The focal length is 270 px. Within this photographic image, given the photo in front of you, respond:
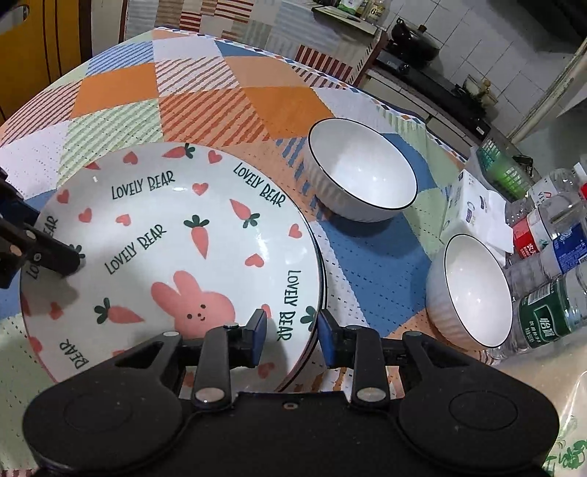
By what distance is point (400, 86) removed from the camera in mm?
971

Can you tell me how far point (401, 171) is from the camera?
26.5 cm

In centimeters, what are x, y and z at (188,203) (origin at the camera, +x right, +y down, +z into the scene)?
(-7.3, -3.7, 18.3)

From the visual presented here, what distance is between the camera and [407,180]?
25.8 centimetres

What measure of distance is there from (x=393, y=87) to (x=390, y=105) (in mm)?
723

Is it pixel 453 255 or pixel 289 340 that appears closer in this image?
pixel 289 340

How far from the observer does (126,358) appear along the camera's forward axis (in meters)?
0.069

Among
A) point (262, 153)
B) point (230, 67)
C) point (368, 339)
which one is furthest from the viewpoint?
point (230, 67)

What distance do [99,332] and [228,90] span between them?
34.5 cm

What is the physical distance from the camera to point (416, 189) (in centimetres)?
24.6

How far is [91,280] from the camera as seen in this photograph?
0.139 meters

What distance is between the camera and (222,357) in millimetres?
77

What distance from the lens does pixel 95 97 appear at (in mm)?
258

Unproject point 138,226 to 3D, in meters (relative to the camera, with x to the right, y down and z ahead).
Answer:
(-0.104, -0.020, 0.166)

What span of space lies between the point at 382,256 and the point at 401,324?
73 mm

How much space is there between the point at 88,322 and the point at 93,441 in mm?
122
